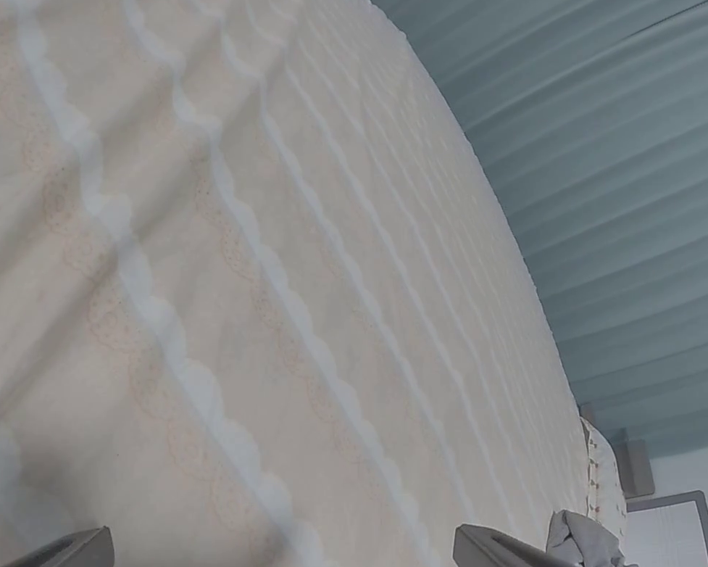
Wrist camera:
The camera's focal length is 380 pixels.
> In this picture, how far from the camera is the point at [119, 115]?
About 15.0cm
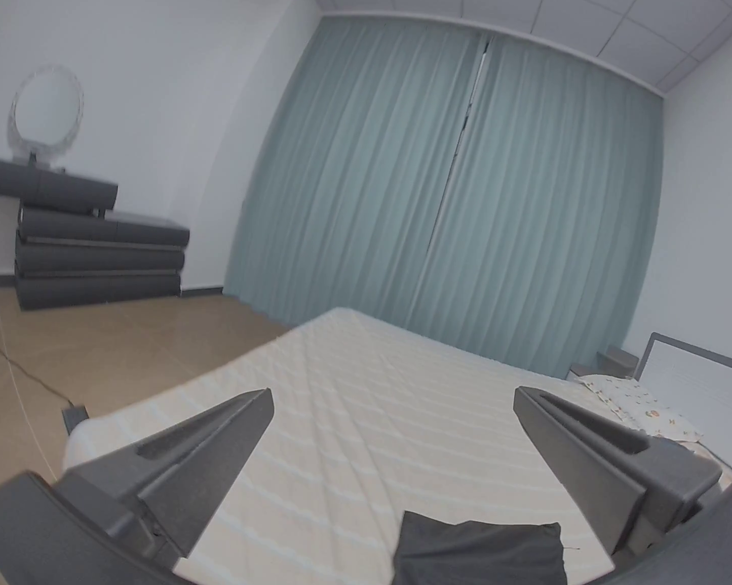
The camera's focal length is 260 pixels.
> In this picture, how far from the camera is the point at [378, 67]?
About 171.5cm
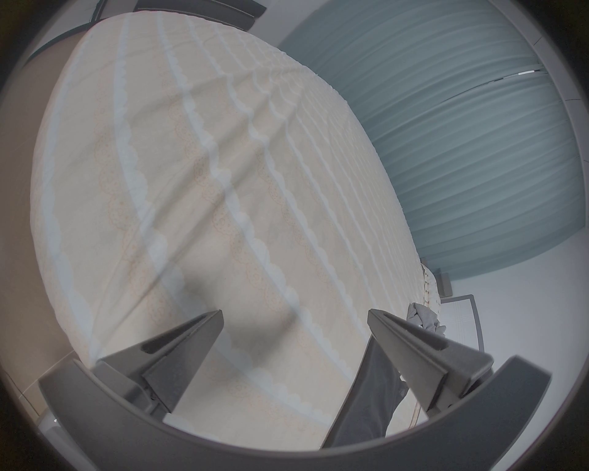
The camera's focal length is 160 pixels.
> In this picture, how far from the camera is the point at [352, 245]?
About 28.0cm
